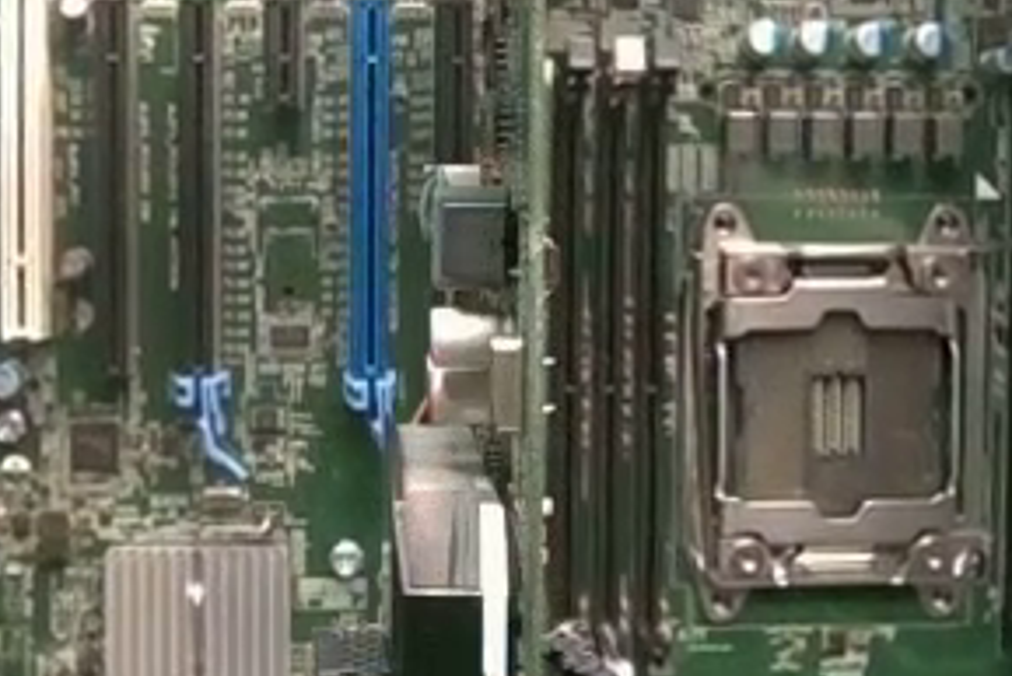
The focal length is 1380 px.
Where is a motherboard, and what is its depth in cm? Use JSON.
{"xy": [835, 99], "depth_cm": 34.0}
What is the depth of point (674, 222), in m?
0.340
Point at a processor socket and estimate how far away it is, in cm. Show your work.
Pixel: (828, 362)
Edge pixels: (833, 246), (833, 583)
Apparent span = 583 - 246 = 337 px
Physical span ≈ 8.3 cm
Distance from the camera = focal length × physical span / apparent span = 1380 × 8.3 / 337 = 34.0 cm
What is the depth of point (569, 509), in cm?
33.7
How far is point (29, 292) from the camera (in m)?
0.321
